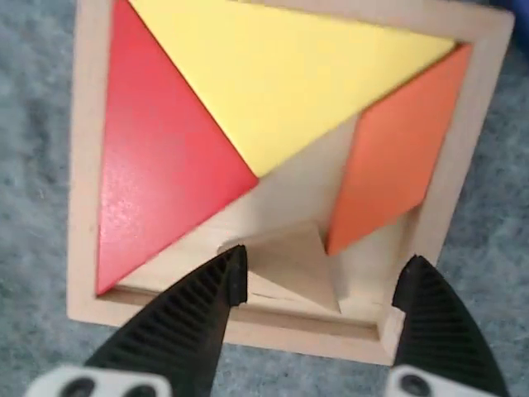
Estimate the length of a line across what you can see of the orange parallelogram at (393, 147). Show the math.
True size ≈ 2.8 cm
Edges: (353, 134), (436, 162)
Size in the image = √((436 − 353)² + (162 − 134)²) = 88 px
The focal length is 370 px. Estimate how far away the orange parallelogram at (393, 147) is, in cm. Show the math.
Distance = focal length × true size ÷ size in the image = 370 × 2.8 ÷ 88 = 11.8 cm
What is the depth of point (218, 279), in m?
0.11
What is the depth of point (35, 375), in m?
0.15
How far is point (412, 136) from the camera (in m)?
0.12
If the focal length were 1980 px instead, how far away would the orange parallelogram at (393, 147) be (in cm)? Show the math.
Distance = focal length × true size ÷ size in the image = 1980 × 2.8 ÷ 88 = 63.0 cm
